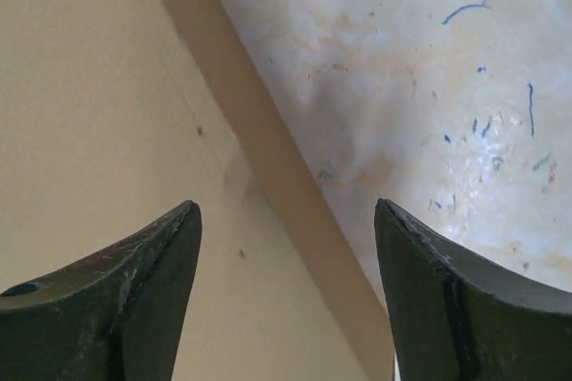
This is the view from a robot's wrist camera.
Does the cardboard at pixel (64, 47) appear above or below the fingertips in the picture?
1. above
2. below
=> 1
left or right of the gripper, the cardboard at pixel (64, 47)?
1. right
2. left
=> 2
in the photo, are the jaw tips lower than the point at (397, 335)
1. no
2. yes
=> 1
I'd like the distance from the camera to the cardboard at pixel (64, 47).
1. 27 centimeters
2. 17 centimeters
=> 2
